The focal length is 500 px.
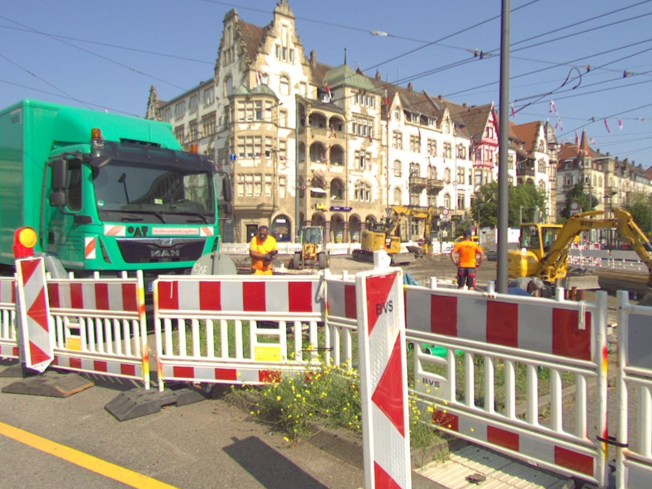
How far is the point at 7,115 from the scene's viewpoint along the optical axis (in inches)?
307

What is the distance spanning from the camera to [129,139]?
755 cm

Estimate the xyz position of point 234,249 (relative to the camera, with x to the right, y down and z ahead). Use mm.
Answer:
(-785, 40, 4282)

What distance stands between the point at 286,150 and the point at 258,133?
13.1 feet

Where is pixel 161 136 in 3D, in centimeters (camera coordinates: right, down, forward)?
(-272, -174, 822)

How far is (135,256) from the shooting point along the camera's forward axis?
14.7 ft

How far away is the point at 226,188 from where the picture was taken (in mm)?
8464

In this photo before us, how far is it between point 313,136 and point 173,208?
157 ft

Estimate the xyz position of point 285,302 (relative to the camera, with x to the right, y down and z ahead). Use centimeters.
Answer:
(-91, 126, 1129)

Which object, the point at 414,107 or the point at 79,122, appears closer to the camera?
the point at 414,107

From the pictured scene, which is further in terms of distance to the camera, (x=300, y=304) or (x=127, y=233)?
(x=300, y=304)

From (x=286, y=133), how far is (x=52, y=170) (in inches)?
1770

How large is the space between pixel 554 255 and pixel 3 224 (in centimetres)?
1541

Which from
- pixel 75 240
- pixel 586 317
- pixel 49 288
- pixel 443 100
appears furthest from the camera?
pixel 586 317

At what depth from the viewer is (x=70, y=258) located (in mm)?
6868

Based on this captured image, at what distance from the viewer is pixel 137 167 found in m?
8.56

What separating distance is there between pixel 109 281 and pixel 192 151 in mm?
4057

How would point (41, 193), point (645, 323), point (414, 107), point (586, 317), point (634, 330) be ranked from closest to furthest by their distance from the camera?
point (414, 107)
point (41, 193)
point (634, 330)
point (645, 323)
point (586, 317)

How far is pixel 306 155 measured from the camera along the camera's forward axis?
166ft

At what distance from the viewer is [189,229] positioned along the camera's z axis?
7.76 meters

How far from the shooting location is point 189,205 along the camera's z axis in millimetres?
4457

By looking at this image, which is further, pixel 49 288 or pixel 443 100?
pixel 49 288

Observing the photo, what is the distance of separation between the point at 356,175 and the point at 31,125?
48337 millimetres
